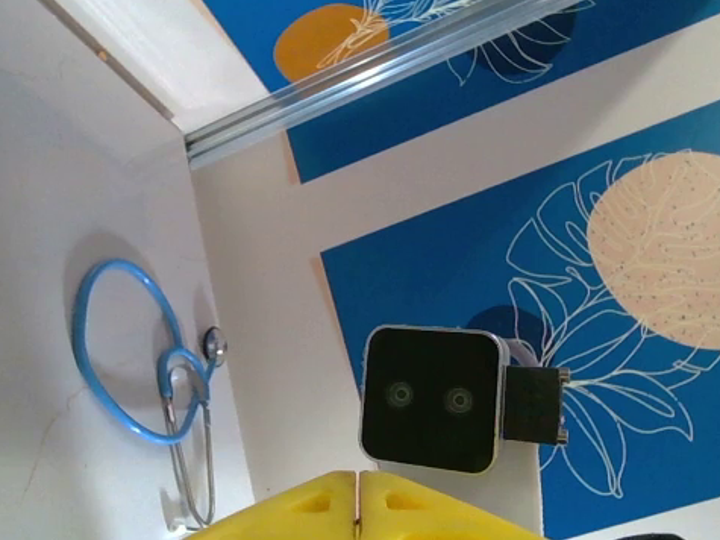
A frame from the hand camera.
From the blue stethoscope at [144, 358], how far is pixel [146, 511] in centimetres? Answer: 13.8
From pixel [605, 5], how far is pixel [420, 430] in centimetres? Answer: 82.0
From pixel [220, 399], how far is pixel [507, 448] in centimetres? Answer: 53.4
From pixel [638, 393], how far is pixel [291, 335] in centimetres? Answer: 42.2
What's the camera depth reading for the blue stethoscope at [144, 358] in centimetres? Answer: 54.5
In this picture, how far from the camera is pixel [420, 430] in centimetres? Answer: 17.4
At what distance from the camera does pixel [220, 399] appear in centimetres? Answer: 65.9
how far away is pixel [638, 393] from the camera in this shot
In centimetres, please. Answer: 65.9
